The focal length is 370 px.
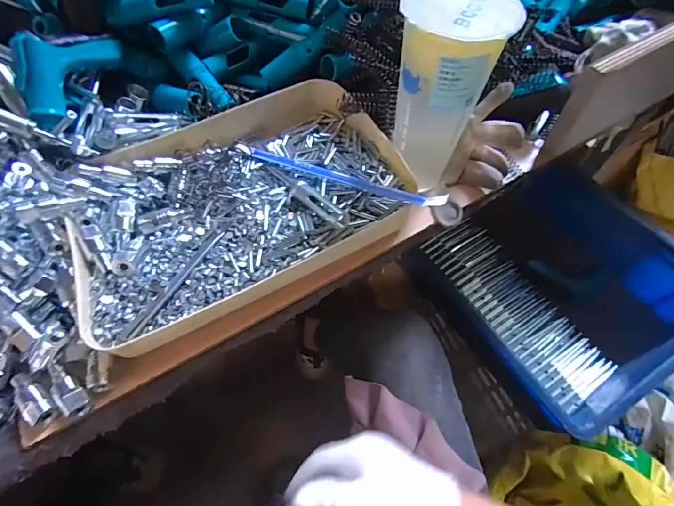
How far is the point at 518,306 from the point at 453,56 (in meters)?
0.460

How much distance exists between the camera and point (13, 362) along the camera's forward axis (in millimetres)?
331

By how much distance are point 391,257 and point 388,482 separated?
20.4 cm

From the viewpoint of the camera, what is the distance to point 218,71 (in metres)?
0.471

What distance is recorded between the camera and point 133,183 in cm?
40.9

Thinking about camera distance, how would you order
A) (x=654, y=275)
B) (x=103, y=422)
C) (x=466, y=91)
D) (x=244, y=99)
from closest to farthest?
(x=466, y=91)
(x=103, y=422)
(x=244, y=99)
(x=654, y=275)

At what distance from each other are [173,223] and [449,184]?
29.8 cm

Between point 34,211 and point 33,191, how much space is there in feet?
0.122

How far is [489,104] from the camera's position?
376 millimetres

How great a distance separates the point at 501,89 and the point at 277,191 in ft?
0.809

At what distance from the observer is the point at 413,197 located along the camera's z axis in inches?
13.56

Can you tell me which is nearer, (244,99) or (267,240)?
(267,240)

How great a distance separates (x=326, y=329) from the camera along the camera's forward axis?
36.21 inches

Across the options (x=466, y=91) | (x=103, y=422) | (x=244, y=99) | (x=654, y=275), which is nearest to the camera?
(x=466, y=91)

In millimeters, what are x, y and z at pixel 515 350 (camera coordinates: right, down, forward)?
(271, 149, 564)

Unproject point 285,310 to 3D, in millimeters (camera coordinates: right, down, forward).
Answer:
(-51, 57, 363)

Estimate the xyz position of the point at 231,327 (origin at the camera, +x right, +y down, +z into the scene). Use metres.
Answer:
(-0.098, 0.070, 0.346)

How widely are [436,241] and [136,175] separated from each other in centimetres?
46.5

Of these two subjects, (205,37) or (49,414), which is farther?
(205,37)

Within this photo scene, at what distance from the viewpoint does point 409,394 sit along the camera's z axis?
0.438 meters

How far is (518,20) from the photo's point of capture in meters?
0.261

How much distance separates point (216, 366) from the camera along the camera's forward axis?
2.956ft

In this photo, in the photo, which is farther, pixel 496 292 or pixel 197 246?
pixel 496 292
